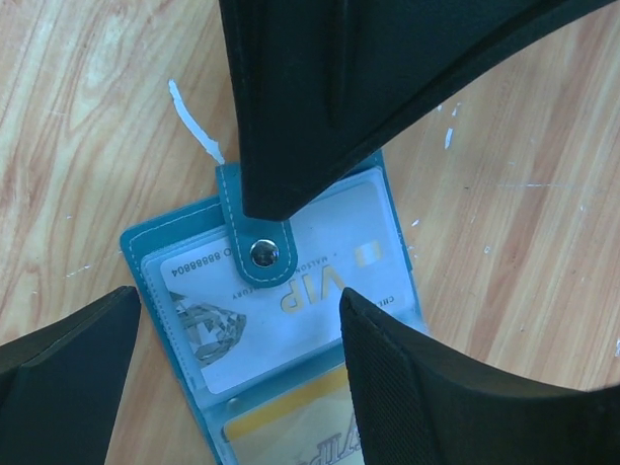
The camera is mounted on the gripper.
Operator: The pale VIP card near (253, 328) stays where it is. Does the small white scrap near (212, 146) need to move up or down in the image to get there?
[A] up [B] down
Robot: B
Operator: Which way should someone move the small white scrap so it appears centred left-to-right in the photo, with the camera unchanged?
[A] left [B] right
Robot: B
Operator: Would a 10 cm advance of the gripper push its fingertips past the spot where they're even with the small white scrap?
[A] Yes [B] No
Robot: A
